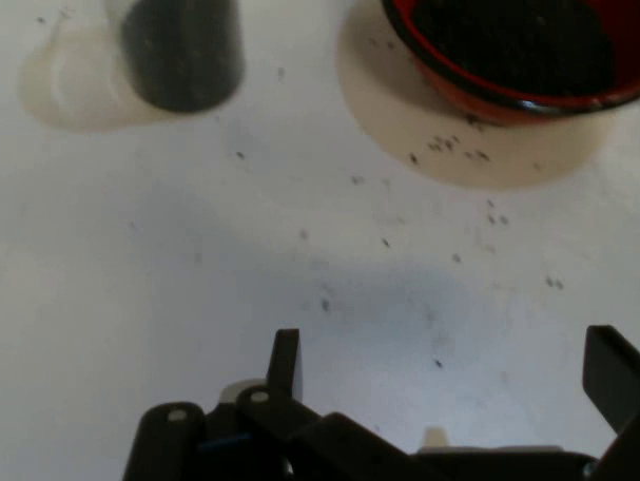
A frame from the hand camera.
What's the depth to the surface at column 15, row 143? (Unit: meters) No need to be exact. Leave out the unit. 0.33
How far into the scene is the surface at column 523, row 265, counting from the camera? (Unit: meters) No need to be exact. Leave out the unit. 0.31
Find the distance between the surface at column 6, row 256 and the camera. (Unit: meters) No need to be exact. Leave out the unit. 0.30
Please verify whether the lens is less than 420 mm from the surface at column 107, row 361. Yep.
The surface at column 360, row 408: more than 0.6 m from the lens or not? Nope.
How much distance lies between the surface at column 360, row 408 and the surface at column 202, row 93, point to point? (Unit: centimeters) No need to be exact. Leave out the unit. 18
